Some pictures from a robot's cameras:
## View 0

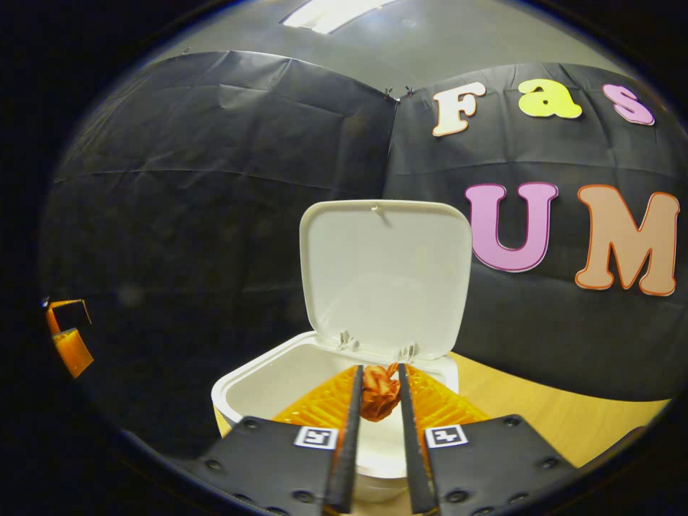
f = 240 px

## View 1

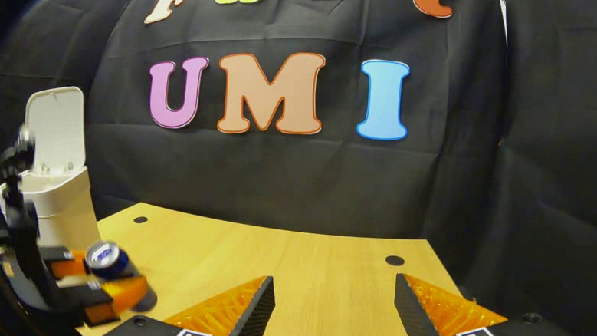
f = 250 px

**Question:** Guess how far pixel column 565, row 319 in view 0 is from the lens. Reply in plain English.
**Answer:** It's 0.393 m away.

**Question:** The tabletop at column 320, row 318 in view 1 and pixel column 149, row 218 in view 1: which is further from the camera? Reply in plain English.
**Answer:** I'd go with pixel column 149, row 218 in view 1.

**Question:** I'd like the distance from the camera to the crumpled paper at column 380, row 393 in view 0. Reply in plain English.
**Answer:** Depth: 0.112 m.

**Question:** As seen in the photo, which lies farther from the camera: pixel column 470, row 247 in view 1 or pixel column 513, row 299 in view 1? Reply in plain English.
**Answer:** Pixel column 470, row 247 in view 1 is the more distant one.

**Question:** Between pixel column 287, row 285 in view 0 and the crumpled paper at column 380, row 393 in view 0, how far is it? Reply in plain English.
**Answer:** Best guess: 0.984 m.

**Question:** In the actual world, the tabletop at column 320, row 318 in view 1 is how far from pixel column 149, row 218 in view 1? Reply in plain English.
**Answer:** I'd say 0.690 m.

